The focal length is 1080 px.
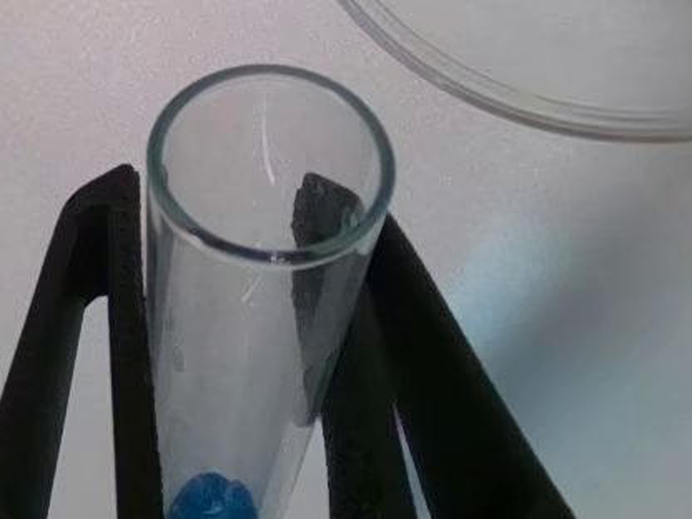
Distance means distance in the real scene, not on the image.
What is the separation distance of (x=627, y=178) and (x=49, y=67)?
0.12m

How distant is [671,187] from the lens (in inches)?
7.32

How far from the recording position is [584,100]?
0.18 metres

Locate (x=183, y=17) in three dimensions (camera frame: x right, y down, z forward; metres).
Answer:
(-0.032, -0.047, 0.205)

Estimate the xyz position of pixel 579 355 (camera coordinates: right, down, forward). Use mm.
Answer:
(41, 17, 209)

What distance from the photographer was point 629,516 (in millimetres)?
223

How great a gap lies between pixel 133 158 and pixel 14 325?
0.07m

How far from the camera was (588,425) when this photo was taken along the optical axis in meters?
0.22

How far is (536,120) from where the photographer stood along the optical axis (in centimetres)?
18.5

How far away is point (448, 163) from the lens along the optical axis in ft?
0.66

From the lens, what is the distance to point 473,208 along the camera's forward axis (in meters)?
0.20

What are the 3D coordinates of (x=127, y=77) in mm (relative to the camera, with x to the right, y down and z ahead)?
(-45, -38, 217)

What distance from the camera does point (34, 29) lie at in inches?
8.68

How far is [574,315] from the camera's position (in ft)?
0.67
